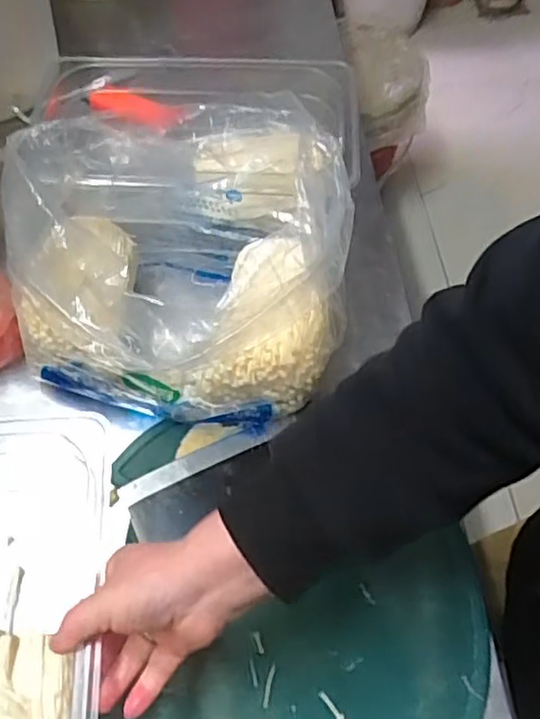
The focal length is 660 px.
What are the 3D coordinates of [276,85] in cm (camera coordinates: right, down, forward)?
(0.5, -27.9, 66.4)

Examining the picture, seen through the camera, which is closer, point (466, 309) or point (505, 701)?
point (466, 309)

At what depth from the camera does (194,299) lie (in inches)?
26.08

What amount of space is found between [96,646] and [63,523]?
0.149 meters

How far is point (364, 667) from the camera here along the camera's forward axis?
0.502 metres

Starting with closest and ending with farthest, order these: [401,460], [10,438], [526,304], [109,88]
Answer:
[526,304] < [401,460] < [10,438] < [109,88]

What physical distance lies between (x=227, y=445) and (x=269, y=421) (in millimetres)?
41

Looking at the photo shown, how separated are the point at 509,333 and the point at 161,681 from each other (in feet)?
0.964

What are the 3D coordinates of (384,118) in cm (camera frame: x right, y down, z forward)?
(22.7, -49.2, 136.0)

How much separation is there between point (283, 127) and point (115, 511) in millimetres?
349

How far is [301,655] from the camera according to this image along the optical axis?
503 mm

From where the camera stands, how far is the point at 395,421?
36.0 cm

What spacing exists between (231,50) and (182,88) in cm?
24.4

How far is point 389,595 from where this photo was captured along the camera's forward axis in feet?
1.721

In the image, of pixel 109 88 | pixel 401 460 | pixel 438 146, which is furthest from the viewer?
pixel 438 146

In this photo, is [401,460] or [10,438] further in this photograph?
[10,438]

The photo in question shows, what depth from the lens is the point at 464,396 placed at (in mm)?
341

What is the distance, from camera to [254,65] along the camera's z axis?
69.4 cm

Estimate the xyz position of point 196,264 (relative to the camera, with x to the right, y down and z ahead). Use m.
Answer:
(-0.075, -0.096, 0.653)

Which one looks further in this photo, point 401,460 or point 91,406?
point 91,406

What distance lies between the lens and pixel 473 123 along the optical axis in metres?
1.769

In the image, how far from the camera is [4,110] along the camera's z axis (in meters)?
0.748

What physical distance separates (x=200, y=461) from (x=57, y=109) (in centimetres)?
49.4
